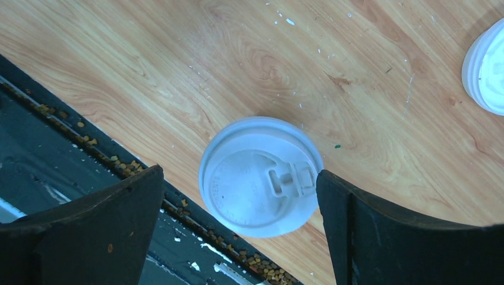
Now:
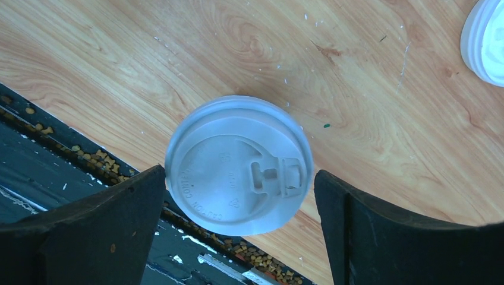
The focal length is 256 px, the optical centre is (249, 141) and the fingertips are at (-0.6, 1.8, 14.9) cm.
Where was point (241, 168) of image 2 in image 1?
[261, 176]
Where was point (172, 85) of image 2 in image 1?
[201, 106]
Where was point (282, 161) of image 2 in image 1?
[293, 166]
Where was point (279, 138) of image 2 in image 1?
[293, 150]
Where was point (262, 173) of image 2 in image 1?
[280, 178]
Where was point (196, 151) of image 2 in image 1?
[225, 164]
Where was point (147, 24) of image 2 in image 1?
[184, 55]
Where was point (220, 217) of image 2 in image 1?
[250, 222]
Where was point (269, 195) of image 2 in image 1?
[289, 197]
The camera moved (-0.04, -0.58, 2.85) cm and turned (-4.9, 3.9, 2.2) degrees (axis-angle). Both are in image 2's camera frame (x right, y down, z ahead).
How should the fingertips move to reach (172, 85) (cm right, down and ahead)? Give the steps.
Same point in image 1: (201, 106)
Lens distortion: small
Without the rotation = (201, 106) rotated by (4.9, -3.9, -2.2) degrees = (180, 85)
Parallax in x = 180 - 172 = 8 px, too small to triangulate
Depth by eye: about 22.7 cm
Right of the camera = (x - centre x) * depth / focal length = (172 - 249) * 22.7 / 256 = -6.8 cm
Down from the camera = (y - centre y) * depth / focal length = (85 - 141) * 22.7 / 256 = -5.0 cm
From the fingertips = (right, down, depth) - fingertips = (-6.8, -5.0, 22.7) - (-0.6, 1.8, 14.9) = (-6.2, -6.8, 7.8) cm
Between the fingers? no
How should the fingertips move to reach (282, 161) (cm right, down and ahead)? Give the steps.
Same point in image 1: (293, 166)
Lens distortion: too large to triangulate
Depth by eye: about 14.1 cm
Right of the camera = (x - centre x) * depth / focal length = (282 - 249) * 14.1 / 256 = 1.8 cm
Down from the camera = (y - centre y) * depth / focal length = (161 - 141) * 14.1 / 256 = 1.1 cm
From the fingertips = (right, down, depth) - fingertips = (1.8, 1.1, 14.1) - (-0.6, 1.8, 14.9) = (2.4, -0.7, -0.8) cm
Between the fingers? maybe
